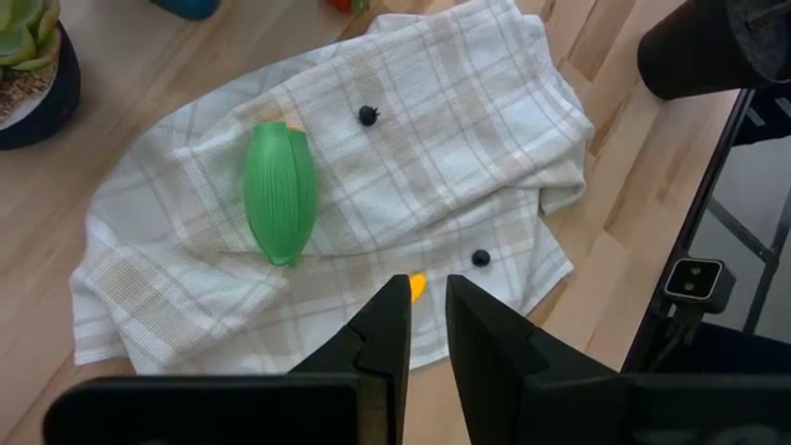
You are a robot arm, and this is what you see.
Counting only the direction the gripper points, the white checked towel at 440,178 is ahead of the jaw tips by 223 millimetres.
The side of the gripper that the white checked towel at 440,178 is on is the right.
